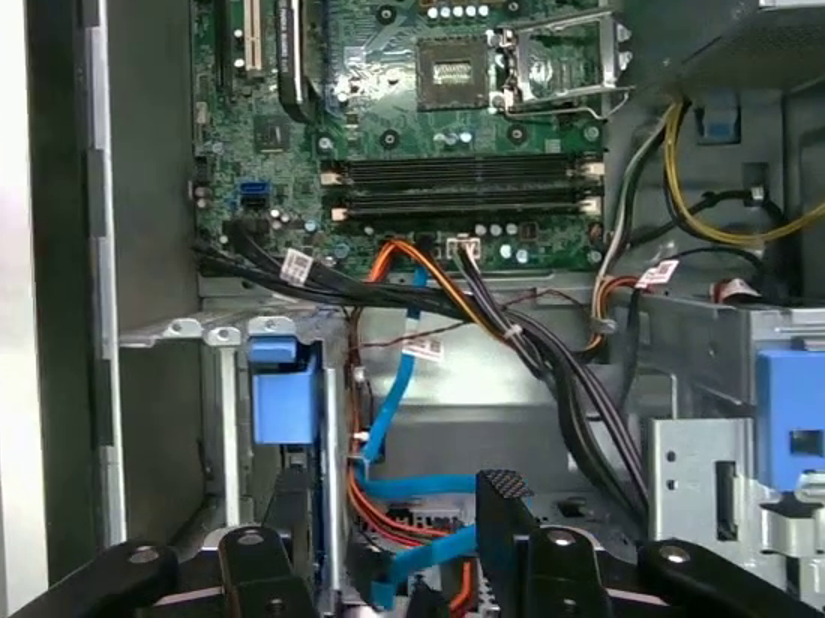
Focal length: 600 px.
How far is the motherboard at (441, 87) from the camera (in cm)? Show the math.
Real size ~ 24.7 cm
Endpoints: (195, 87), (617, 87)
Apparent size = 617 - 195 = 422 px
Depth = focal length * real size / apparent size = 600 * 24.7 / 422 = 35.1 cm
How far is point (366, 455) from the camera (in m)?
0.30
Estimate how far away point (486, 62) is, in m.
0.35
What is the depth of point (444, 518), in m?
0.35
